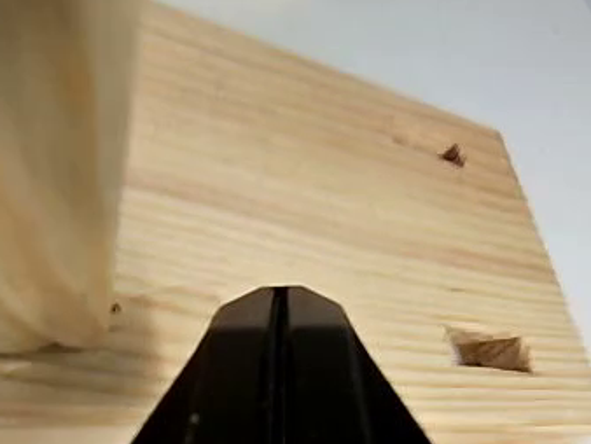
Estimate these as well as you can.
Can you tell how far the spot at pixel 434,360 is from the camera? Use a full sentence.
From the lens, the spot at pixel 434,360 is about 6.3 inches away.
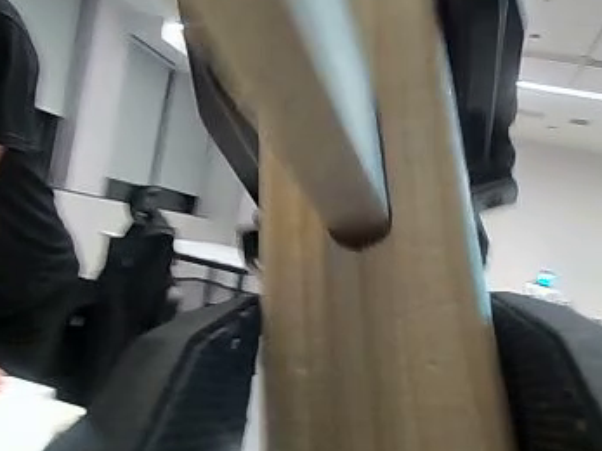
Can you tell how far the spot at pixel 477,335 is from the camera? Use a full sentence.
From the lens, the spot at pixel 477,335 is about 3.1 inches away.
